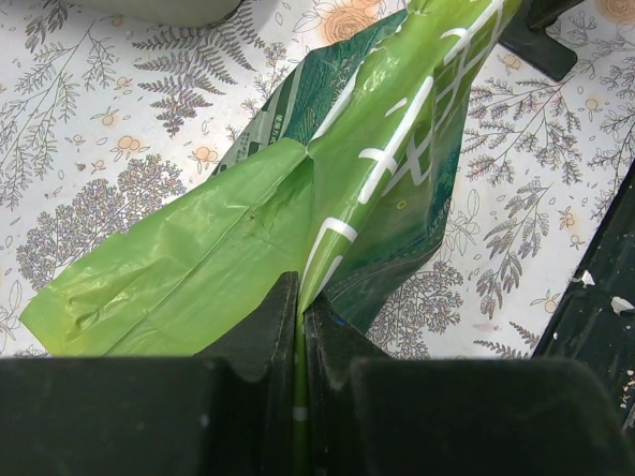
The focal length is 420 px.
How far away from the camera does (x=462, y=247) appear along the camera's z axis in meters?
0.298

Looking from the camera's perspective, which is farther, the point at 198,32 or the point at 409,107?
the point at 198,32

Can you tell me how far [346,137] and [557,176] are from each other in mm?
255

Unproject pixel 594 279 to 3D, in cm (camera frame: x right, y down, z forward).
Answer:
(19.4, 2.9, 29.7)

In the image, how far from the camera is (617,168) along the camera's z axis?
0.313 m

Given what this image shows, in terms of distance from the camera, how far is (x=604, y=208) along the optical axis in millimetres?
306

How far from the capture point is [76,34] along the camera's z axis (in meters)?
0.330

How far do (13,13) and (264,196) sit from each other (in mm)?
329

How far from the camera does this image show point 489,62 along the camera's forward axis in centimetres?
32.9

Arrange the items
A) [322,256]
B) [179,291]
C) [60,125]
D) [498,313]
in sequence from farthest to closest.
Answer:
[60,125] → [498,313] → [179,291] → [322,256]

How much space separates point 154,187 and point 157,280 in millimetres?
165

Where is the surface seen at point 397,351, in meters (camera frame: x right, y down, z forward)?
(0.053, 0.075, 0.282)

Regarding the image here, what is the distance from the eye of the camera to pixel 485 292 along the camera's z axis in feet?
0.956

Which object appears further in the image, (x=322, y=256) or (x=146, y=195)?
(x=146, y=195)

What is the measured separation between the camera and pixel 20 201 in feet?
0.984

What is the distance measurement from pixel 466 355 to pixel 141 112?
0.294 meters

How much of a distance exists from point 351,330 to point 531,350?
23.8 centimetres

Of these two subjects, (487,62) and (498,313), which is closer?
(498,313)

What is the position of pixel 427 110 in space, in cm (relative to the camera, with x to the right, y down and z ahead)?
(3.1, -3.6, 11.9)

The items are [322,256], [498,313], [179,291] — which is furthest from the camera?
[498,313]

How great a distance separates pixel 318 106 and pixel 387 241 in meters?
0.071

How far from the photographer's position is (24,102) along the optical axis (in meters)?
0.317

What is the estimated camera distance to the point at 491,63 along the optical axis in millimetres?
329
